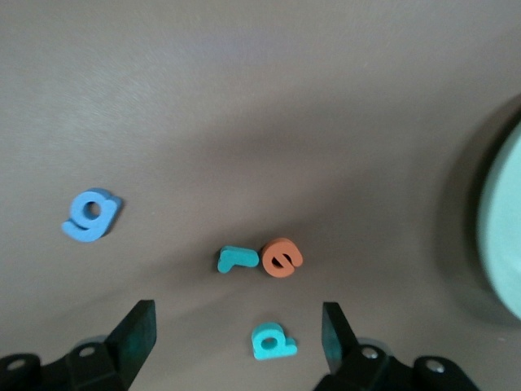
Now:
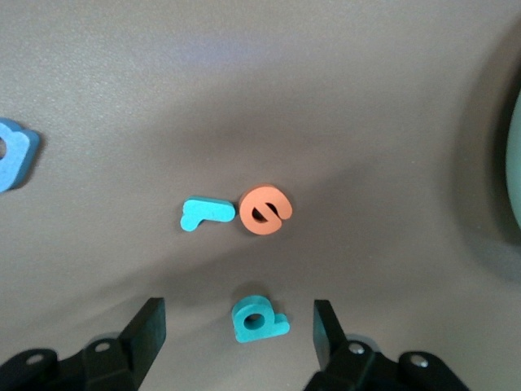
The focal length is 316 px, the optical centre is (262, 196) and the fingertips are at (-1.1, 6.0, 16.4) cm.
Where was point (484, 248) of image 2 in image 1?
[463, 293]
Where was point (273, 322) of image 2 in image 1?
[284, 344]
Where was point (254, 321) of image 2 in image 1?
[269, 343]
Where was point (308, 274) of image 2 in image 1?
[314, 307]
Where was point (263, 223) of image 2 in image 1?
[280, 269]
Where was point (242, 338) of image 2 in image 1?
[259, 356]
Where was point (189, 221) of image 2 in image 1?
[224, 266]
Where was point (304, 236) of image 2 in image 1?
[311, 279]
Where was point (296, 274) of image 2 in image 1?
[304, 308]
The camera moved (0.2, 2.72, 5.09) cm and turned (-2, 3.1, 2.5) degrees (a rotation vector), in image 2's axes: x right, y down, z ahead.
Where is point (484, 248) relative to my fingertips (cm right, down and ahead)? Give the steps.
In image 1: (463, 293)
Lens distortion: small
Without the rotation = (463, 293) rotated by (2, -3.1, -2.5) degrees = (442, 270)
Parallax in x = 442 - 484 = -42 px
Pixels from centre = 442 - 262 = 180 px
Depth = (focal length × move right - pixels from centre × move ahead) / parallax = (316 × 0.2 - 180 × 5.09) / (-42) = (63.2 - 916.2) / (-42) = -853 / (-42) = 20.3 cm
Right of the camera ≈ 14.5 cm
Down from the camera ≈ 3.4 cm
From the fingertips = (right, down, depth) - fingertips = (14.5, 3.4, 20.3) - (-1.1, 6.0, 16.4) = (15.6, -2.6, 3.9) cm
Is that point where the fingertips would close? no
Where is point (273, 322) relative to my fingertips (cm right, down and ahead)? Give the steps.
In image 1: (284, 344)
Lens distortion: small
Without the rotation = (284, 344) rotated by (2, -3.1, -2.5) degrees = (273, 330)
Parallax in y = 330 - 322 = 8 px, too small to triangulate
Depth ≈ 18.0 cm
Right of the camera = (x - centre x) × depth / focal length = (273 - 262) × 18.0 / 316 = 0.6 cm
Down from the camera = (y - centre y) × depth / focal length = (322 - 196) × 18.0 / 316 = 7.2 cm
From the fingertips = (right, down, depth) - fingertips = (0.6, 7.2, 18.0) - (-1.1, 6.0, 16.4) = (1.7, 1.2, 1.6) cm
Is that point where the fingertips would close? maybe
